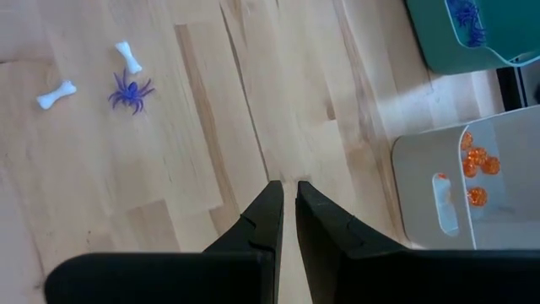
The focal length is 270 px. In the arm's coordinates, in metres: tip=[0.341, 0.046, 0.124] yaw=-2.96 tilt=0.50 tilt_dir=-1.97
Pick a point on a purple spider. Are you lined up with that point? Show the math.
Purple spider: at (130, 90)
Where the gripper would land: (236, 179)
Offset right in the image ≈ -0.085 m
Offset up in the image ≈ 0.070 m
Image right, in the arm's axes = (cos(yaw), sin(yaw)) = (cos(-2.96), sin(-2.96)) = (-0.984, -0.181)
Image up, in the arm's axes = (-sin(yaw), cos(yaw)) = (0.181, -0.984)
Move = offset right * image right + offset up * image up = -0.085 * (-0.984, -0.181) + 0.070 * (0.181, -0.984) = (0.096, -0.053) m
Goal = tip + move = (0.341, 0.046) + (0.096, -0.053) = (0.437, -0.007) m
Length of the move = sqrt(0.096^2 + (-0.053)^2) = 0.110 m
Lined up (within 0.02 m)? 0.110 >= 0.02, so no
